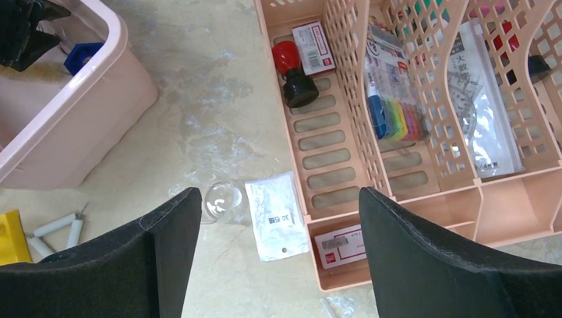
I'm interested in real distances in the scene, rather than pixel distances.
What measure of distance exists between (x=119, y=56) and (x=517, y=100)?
1.322ft

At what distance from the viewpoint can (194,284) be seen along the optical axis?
15.43 inches

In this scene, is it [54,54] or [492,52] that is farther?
[54,54]

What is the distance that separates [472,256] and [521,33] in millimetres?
340

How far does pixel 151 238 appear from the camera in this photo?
0.306ft

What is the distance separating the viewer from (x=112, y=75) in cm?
32.9

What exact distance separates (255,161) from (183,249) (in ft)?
0.974

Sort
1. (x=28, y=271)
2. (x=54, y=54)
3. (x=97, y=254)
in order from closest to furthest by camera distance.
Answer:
(x=28, y=271)
(x=97, y=254)
(x=54, y=54)

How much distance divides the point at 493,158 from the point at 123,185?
16.80 inches

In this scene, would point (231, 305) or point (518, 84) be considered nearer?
point (518, 84)

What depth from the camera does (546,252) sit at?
0.371 meters

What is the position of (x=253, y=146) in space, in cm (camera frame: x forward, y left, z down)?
(42.2, 3.4, -1.5)

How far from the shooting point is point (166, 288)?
105 mm

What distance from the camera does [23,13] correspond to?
1.128 ft

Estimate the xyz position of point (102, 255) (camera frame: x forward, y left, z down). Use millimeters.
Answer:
(75, 40, 21)

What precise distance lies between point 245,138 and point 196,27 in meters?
0.174

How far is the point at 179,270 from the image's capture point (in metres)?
0.118

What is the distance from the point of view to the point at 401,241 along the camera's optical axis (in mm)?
96

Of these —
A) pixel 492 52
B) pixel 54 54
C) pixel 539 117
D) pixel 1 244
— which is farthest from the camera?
pixel 54 54

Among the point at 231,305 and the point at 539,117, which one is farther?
the point at 231,305

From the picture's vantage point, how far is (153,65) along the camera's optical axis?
1.498ft

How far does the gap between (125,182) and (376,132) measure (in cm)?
30.8

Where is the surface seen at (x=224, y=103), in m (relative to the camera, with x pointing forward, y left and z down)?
(0.437, 0.073, -0.072)
